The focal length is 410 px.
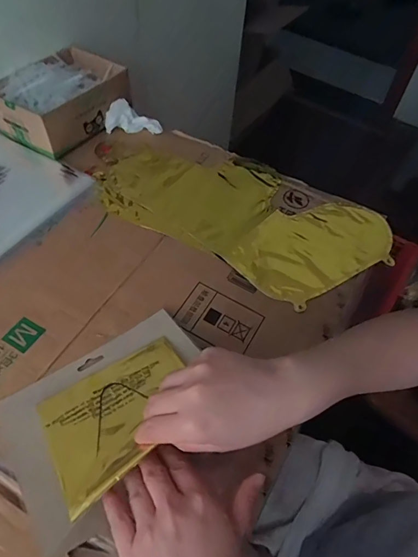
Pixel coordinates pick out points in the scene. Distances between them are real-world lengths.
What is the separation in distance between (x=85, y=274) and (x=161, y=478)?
0.267 meters

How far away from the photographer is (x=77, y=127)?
24.49 inches

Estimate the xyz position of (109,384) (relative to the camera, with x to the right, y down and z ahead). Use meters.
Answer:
(-0.096, 0.102, 0.391)

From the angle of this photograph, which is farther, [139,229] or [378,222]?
[378,222]

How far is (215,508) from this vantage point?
286 mm

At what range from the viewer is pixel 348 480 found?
1.753 ft

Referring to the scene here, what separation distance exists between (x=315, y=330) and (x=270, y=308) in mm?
61

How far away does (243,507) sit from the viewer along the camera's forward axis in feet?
0.997

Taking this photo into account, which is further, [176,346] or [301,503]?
[301,503]

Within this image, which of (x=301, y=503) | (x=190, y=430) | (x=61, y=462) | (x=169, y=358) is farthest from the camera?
(x=301, y=503)

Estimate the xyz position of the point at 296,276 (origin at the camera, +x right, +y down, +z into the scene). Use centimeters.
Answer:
(11.3, -0.2, 52.8)

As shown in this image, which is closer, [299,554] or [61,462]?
[61,462]

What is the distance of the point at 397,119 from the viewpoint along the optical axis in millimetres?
2451

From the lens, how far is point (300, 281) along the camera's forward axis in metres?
0.524

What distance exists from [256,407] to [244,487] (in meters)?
0.072

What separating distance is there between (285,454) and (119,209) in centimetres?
37.4

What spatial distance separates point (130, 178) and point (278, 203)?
220mm

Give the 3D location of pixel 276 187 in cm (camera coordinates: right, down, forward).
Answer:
(10.2, -13.8, 62.1)

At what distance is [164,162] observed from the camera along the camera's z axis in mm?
625

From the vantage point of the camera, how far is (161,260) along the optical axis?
0.510 meters

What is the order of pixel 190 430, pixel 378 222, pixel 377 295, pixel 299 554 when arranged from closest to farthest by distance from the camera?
1. pixel 190 430
2. pixel 299 554
3. pixel 378 222
4. pixel 377 295

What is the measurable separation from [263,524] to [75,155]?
0.582m

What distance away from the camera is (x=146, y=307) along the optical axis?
474 millimetres
